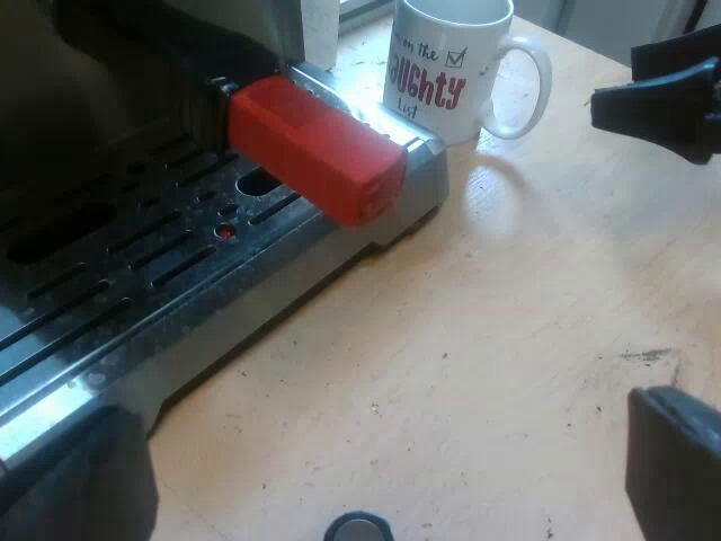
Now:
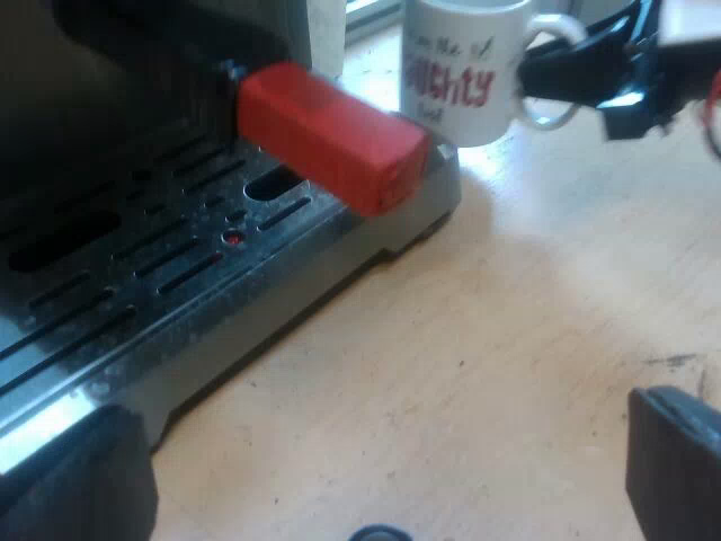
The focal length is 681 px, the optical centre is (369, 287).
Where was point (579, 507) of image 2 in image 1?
[553, 495]
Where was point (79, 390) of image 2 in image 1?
[76, 380]
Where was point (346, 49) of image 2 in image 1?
[339, 39]
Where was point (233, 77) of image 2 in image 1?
[224, 91]
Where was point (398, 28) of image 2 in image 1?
[390, 20]
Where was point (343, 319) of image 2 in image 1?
[331, 311]
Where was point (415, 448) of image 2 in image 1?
[398, 436]
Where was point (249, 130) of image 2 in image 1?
[239, 142]
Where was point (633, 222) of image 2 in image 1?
[616, 218]
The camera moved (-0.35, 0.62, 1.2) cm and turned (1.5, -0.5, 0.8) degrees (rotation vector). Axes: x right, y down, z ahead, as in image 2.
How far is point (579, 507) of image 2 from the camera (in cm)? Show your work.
Match in image 1: (553, 495)
Lens distortion: small
Without the rotation = (553, 495) rotated by (-1.5, 0.5, -0.8) degrees = (564, 513)
Disparity in x = 564 - 579 = -15 px
Pixels from centre = 564 - 369 = 195 px
Depth = (focal length * move right - pixels from centre * move ahead) / disparity = (681 * (-0.35) - 195 * 1.2) / (-15) = (-238.35 - 234) / (-15) = -472.35 / (-15) = 31.5 cm
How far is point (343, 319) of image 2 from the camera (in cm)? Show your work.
Match in image 1: (331, 311)
Lens distortion: small
Without the rotation = (331, 311) rotated by (-1.5, 0.5, -0.8) degrees = (337, 329)
Disparity in y = 329 - 319 = 10 px
Pixels from centre = 329 - 287 = 42 px
Depth = (focal length * move down - pixels from centre * move ahead) / disparity = (681 * 0.62 - 42 * 1.2) / 10 = (422.22 - 50.4) / 10 = 371.82 / 10 = 37.2 cm
